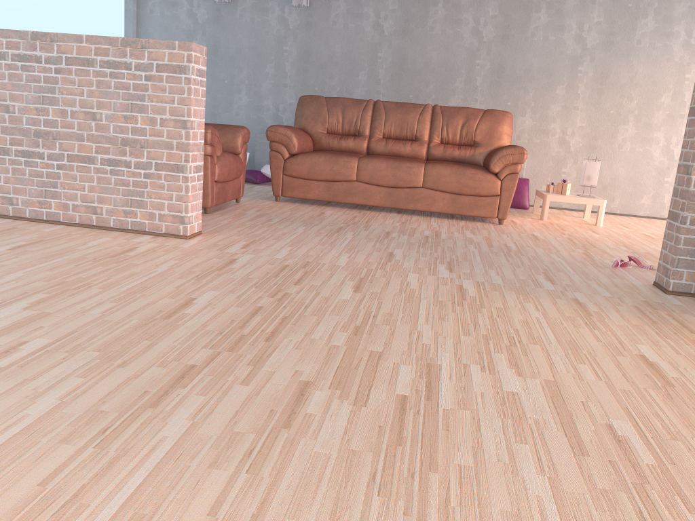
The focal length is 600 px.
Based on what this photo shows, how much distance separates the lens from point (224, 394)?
154 centimetres

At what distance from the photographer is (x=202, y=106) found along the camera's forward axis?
3384 mm

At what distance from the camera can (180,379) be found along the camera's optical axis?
161cm

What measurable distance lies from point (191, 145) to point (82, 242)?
768mm

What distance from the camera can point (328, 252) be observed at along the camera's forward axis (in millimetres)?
3355

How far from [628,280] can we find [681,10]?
13.7ft

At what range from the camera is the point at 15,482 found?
1.12 m

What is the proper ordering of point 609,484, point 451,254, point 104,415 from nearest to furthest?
point 609,484 < point 104,415 < point 451,254

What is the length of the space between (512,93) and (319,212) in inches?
114

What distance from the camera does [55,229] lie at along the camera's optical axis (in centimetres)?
335

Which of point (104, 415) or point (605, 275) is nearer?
point (104, 415)

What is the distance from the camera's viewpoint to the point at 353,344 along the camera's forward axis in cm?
198

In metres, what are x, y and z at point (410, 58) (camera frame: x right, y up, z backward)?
(0.68, 2.18, -6.49)

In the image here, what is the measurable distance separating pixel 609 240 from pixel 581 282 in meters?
1.74

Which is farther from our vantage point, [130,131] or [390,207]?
[390,207]

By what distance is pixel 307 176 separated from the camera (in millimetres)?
5134

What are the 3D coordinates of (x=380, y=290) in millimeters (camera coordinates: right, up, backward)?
(146, -131, -2673)

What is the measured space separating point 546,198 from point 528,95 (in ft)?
4.89

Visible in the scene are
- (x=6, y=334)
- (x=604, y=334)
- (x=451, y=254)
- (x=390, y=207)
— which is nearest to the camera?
(x=6, y=334)

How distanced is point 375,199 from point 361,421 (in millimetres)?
3755

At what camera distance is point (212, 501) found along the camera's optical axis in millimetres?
1114

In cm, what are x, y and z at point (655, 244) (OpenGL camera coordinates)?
(239, 12, -467)

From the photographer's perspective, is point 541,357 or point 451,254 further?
point 451,254
